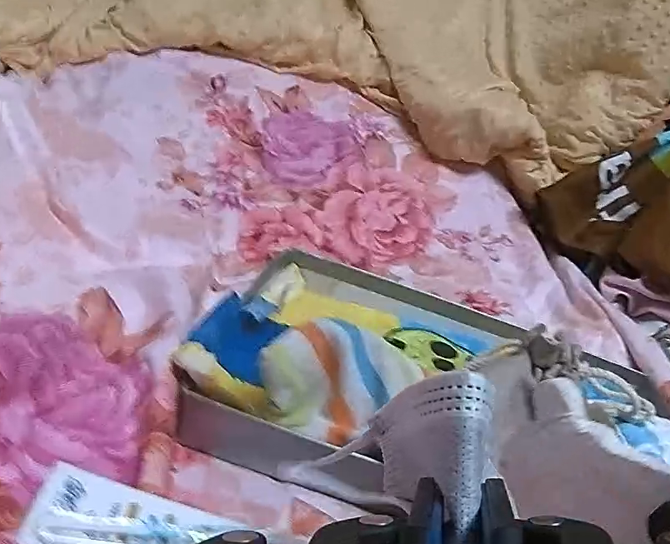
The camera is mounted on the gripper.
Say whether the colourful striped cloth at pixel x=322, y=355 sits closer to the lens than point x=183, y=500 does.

No.

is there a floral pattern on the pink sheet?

yes, it has big flowers

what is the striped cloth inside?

an open grey box

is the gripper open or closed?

it's partly open, with a gap between its jaws.

